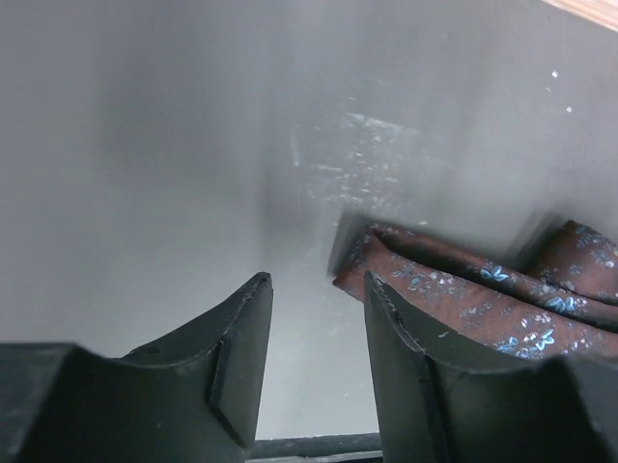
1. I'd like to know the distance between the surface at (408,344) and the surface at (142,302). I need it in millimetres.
131 mm.
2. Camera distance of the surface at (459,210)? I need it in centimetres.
19.3 cm.
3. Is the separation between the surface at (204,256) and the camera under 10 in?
Yes.
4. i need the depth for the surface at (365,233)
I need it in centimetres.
18.3 cm.
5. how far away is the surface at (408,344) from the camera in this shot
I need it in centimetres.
7.9 cm.
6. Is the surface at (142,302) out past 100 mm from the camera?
Yes.
